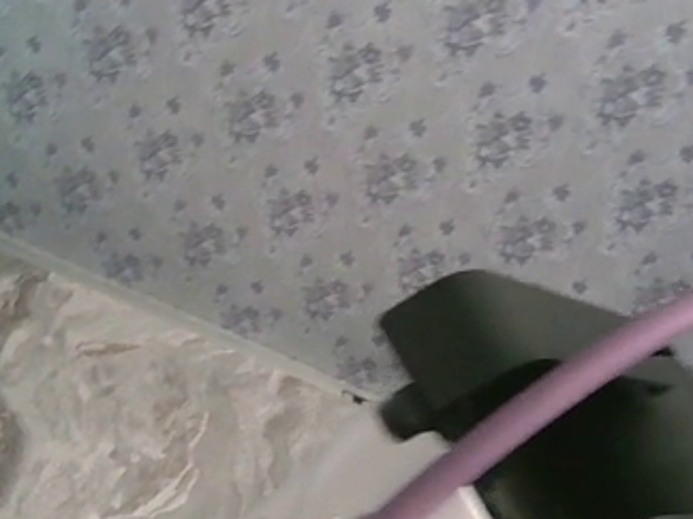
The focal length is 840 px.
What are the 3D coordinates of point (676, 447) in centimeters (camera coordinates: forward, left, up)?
(20.2, -7.7, -4.5)

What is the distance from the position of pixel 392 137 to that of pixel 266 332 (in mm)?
224

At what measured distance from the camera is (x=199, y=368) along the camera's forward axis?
65.1 centimetres

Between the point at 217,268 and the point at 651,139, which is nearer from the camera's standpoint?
the point at 651,139

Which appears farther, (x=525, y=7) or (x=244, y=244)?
(x=244, y=244)

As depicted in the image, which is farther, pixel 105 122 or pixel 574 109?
pixel 105 122

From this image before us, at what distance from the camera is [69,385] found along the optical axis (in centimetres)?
58.7

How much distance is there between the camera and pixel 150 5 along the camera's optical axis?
605mm

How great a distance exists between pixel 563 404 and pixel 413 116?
0.487 metres

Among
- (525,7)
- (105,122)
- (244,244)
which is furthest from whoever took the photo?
(244,244)

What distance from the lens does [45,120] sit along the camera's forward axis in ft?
2.199

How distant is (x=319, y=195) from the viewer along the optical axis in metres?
0.671

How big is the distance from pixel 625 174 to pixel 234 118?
0.939ft

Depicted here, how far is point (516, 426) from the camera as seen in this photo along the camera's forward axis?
15.4cm

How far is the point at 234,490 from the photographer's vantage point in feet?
1.895

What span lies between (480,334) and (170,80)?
517 millimetres

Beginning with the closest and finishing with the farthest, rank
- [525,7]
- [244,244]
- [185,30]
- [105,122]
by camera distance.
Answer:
1. [525,7]
2. [185,30]
3. [105,122]
4. [244,244]

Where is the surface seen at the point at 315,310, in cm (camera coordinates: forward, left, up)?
(73.5, 2.8, -4.5)

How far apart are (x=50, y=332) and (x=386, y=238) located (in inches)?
10.73

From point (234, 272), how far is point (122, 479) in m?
0.232

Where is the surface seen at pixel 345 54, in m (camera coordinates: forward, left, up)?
(0.606, 0.003, 0.142)

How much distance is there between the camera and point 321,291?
2.374ft

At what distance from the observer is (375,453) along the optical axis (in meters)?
0.165
